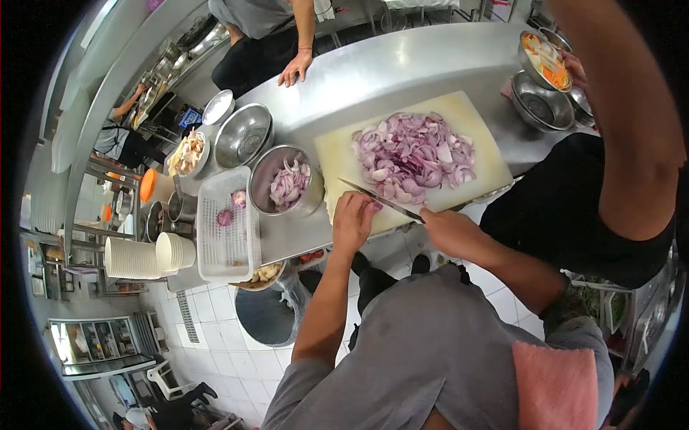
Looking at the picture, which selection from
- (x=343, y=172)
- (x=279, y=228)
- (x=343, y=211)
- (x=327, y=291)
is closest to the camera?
(x=327, y=291)

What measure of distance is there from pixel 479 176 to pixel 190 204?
97.6 cm

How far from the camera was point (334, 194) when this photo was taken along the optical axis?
554 millimetres

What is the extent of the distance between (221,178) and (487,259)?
737 mm

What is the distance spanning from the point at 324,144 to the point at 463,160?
36.4 cm

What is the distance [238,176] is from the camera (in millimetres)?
600

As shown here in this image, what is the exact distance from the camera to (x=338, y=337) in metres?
0.390

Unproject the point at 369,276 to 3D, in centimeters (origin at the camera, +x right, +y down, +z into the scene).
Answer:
(4.3, 24.2, 87.9)

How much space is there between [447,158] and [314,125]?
0.422m

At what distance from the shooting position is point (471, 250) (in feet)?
1.088

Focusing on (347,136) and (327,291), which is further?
(347,136)

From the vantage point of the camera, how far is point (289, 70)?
2.209 feet

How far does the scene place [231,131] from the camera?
626mm

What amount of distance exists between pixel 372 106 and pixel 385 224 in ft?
1.211

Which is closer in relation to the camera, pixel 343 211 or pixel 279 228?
pixel 343 211

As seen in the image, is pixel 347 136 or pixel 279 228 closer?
pixel 347 136

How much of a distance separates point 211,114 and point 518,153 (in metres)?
1.157

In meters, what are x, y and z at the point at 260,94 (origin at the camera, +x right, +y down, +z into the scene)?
(-0.414, -0.520, 0.760)

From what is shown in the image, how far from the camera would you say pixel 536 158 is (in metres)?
0.481

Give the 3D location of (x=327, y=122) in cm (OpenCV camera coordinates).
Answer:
(-9.7, -29.8, 64.6)

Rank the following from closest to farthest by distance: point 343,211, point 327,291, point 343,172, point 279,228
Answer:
point 327,291
point 343,211
point 343,172
point 279,228

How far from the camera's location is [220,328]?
165.6 centimetres

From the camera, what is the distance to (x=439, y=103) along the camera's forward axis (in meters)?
0.531
